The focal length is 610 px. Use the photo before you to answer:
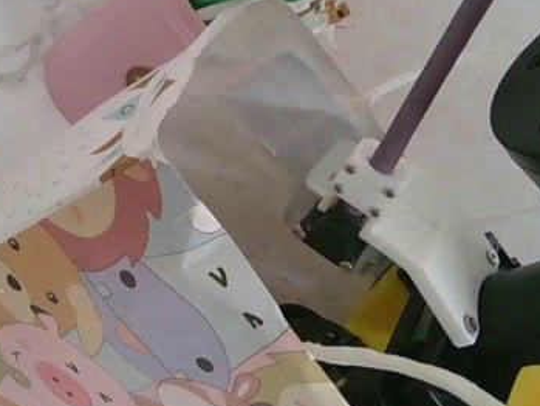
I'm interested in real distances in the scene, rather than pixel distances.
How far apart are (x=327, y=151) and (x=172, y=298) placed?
11.3cm

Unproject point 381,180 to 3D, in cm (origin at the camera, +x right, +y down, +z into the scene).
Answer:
(3.4, -0.7, 19.5)

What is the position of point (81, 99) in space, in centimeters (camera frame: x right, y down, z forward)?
(-15.0, -8.2, 46.7)

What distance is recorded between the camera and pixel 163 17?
0.404 m

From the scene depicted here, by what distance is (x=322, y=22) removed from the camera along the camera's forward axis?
0.396 metres

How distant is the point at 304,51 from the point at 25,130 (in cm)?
28.3

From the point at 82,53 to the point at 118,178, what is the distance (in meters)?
0.333

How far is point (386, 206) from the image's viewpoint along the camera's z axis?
20.0cm

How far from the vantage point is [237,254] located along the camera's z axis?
0.159 meters

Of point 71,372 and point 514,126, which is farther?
point 71,372

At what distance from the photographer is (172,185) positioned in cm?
15.5

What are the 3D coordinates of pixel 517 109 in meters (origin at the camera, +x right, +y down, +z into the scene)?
(0.060, -0.023, 0.156)

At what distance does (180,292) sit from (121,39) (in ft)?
1.002

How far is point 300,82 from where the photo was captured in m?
0.246

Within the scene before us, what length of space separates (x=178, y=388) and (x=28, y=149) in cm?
30.4

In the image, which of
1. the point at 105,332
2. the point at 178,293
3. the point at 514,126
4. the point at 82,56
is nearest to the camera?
the point at 514,126

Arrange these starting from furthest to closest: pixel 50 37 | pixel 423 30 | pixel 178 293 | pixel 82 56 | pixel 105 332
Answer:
pixel 423 30, pixel 50 37, pixel 82 56, pixel 105 332, pixel 178 293

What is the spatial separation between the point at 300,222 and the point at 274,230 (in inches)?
1.89

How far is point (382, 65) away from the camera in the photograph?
650mm

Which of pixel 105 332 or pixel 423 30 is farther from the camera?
pixel 423 30

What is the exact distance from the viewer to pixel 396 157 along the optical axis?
19.1 cm

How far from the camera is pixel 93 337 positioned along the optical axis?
0.203m

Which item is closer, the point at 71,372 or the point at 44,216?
the point at 44,216
